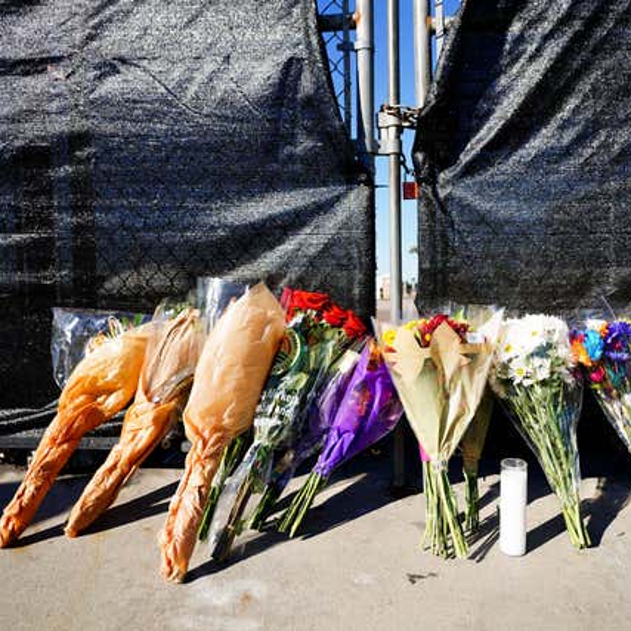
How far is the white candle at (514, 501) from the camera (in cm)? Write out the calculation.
Endpoints: (513, 458), (512, 556)
Physical span: about 40.9 cm
Apparent span = sqrt((513 - 512)^2 + (556 - 458)^2) = 98 px
Focal length: about 580 px
Distance from the camera = focal length * physical span / apparent span = 580 * 40.9 / 98 = 242.1 cm
